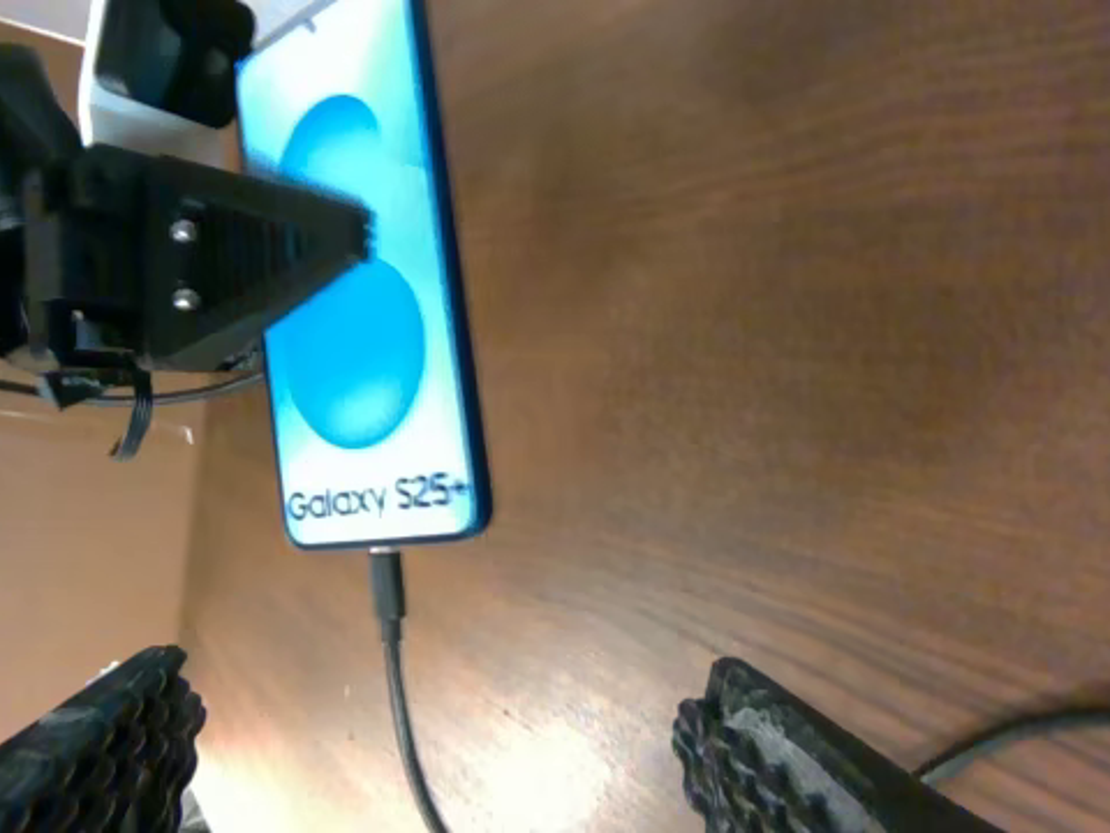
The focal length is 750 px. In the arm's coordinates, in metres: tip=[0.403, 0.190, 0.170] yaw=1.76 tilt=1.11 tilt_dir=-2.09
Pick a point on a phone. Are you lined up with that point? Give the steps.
Phone: pixel (371, 373)
Going straight down, the gripper lands at: (1039, 628)
Gap right in the picture ~ -0.099 m
Gap up in the picture ~ 0.067 m
Picture right, in the arm's axes = (cos(yaw), sin(yaw)) = (cos(1.76), sin(1.76)) = (-0.188, 0.982)
Picture up, in the arm's axes = (-sin(yaw), cos(yaw)) = (-0.982, -0.188)
Move = gap right * picture right + gap up * picture up = -0.099 * (-0.188, 0.982) + 0.067 * (-0.982, -0.188) = (-0.047, -0.110) m
New position = tip + move = (0.403, 0.190) + (-0.047, -0.110) = (0.356, 0.080) m
Length of the move = sqrt((-0.047)**2 + (-0.110)**2) = 0.120 m
Lined up (within 0.02 m)? 0.120 >= 0.02, so no
